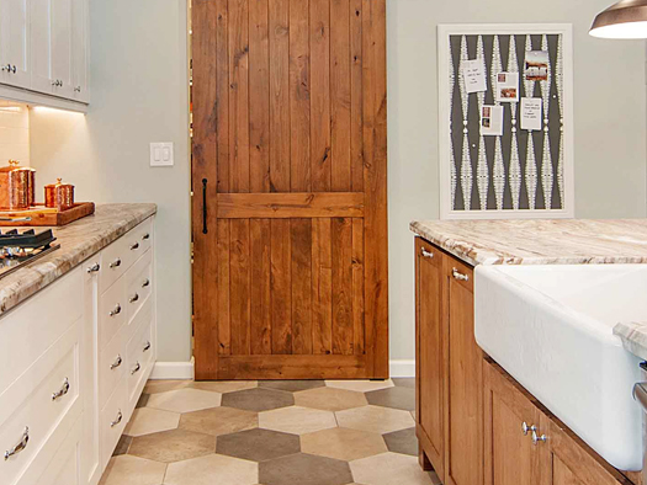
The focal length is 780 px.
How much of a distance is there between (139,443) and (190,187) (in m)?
1.36

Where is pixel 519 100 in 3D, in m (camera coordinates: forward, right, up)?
(4.20, 1.05, 0.78)

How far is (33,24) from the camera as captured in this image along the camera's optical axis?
9.47ft

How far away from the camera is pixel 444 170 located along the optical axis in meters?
4.17

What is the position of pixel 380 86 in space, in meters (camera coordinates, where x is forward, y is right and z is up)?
(4.02, 0.29, 0.83)

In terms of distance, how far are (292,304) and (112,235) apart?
57.9 inches

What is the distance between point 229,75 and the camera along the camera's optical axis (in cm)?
395

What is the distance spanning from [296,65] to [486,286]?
7.46 ft

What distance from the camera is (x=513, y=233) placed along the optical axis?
273 cm

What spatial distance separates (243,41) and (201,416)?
1.85m

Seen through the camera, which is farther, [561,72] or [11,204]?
[561,72]

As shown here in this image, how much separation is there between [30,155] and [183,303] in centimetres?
112

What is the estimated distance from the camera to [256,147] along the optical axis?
401 centimetres

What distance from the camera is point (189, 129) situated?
4.02 metres

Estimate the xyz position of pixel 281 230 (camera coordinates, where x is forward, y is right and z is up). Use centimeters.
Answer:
(408, -23, 8)

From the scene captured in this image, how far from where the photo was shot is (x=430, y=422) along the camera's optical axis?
2860 mm

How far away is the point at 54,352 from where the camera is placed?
2.06 metres

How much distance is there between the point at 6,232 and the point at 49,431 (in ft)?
2.46

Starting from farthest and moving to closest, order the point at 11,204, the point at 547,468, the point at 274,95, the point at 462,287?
the point at 274,95 → the point at 11,204 → the point at 462,287 → the point at 547,468

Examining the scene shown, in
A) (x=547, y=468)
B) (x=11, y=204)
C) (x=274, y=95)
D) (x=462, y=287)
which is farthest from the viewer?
(x=274, y=95)

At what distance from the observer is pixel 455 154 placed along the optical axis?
419 centimetres

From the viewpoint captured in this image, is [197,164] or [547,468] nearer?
[547,468]
